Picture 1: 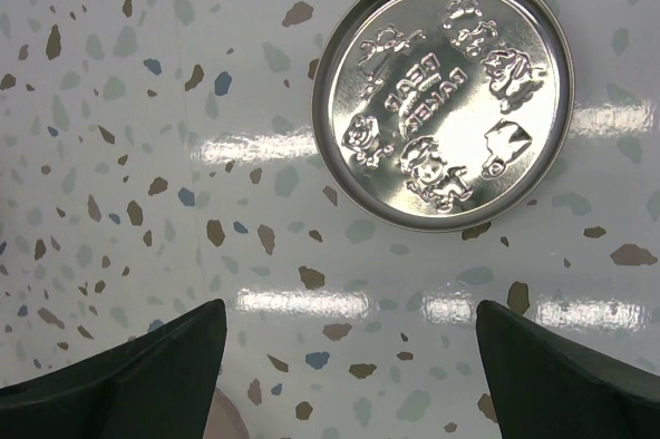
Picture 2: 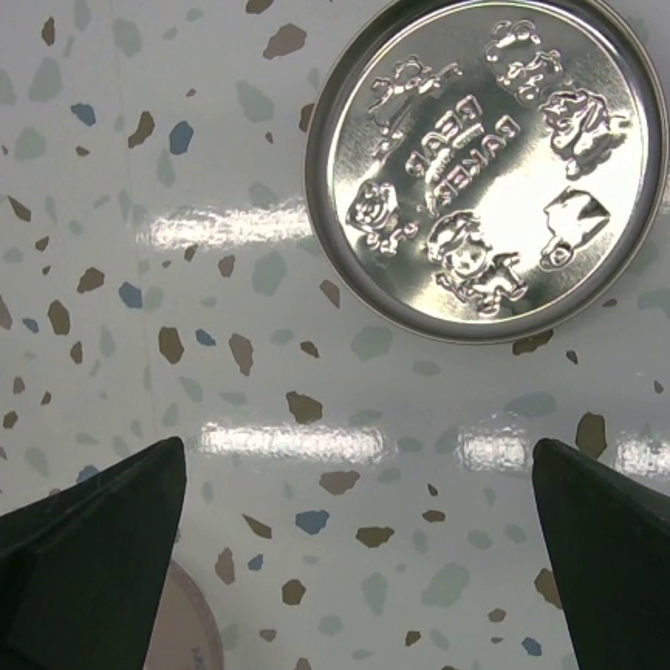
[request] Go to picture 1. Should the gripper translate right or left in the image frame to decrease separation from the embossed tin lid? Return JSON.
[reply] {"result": "right"}
